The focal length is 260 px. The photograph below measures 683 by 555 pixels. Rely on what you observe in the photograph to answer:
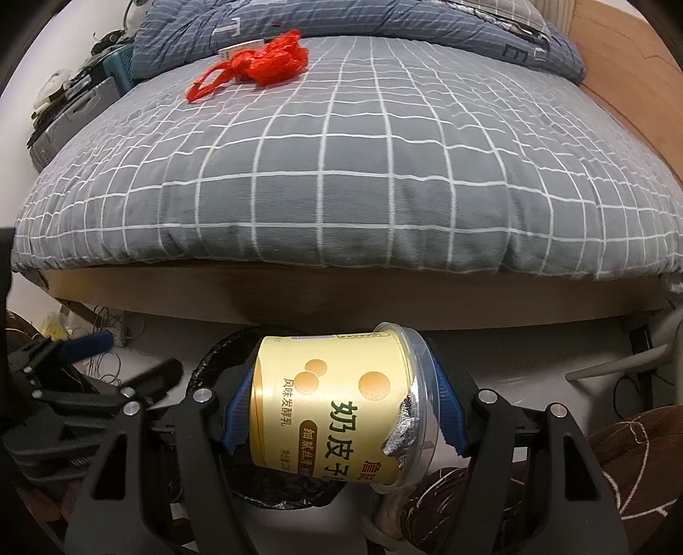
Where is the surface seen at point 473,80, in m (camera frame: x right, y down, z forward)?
(0.216, -0.342, 0.318)

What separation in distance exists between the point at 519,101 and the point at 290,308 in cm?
47.9

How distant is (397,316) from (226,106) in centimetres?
35.2

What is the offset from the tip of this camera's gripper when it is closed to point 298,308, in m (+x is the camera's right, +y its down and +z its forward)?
(-0.065, 0.002, 0.203)

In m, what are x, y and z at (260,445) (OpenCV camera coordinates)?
(-0.033, 0.063, 0.080)

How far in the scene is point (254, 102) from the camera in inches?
9.59

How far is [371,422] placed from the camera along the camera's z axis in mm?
82

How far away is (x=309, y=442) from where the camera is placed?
0.263 ft

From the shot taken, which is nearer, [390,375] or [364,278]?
[390,375]

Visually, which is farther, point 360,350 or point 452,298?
point 452,298

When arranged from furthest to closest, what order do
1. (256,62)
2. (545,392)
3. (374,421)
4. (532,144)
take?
1. (545,392)
2. (256,62)
3. (532,144)
4. (374,421)

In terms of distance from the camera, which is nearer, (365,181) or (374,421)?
(374,421)

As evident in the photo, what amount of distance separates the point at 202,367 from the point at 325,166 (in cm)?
35.2

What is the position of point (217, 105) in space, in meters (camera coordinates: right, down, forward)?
(-0.171, -0.227, 0.260)

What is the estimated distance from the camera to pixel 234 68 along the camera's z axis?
0.269 m

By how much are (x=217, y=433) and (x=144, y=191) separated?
0.751 feet

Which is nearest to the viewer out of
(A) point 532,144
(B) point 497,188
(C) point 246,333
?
(B) point 497,188

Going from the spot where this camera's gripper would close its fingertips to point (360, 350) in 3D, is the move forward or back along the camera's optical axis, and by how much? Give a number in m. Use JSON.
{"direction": "back", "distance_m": 0.028}

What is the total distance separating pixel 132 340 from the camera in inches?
24.57

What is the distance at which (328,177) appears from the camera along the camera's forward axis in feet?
0.565

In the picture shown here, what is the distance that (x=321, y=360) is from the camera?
0.316ft

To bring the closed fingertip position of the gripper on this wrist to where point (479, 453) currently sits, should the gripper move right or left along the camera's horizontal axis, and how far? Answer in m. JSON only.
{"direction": "right", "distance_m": 0.032}

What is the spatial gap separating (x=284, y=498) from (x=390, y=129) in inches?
17.50

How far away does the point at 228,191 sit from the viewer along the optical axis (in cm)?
17.5

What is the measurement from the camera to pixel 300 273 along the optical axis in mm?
255

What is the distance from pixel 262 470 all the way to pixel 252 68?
23.75 inches

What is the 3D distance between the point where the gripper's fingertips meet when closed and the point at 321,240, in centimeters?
8.4
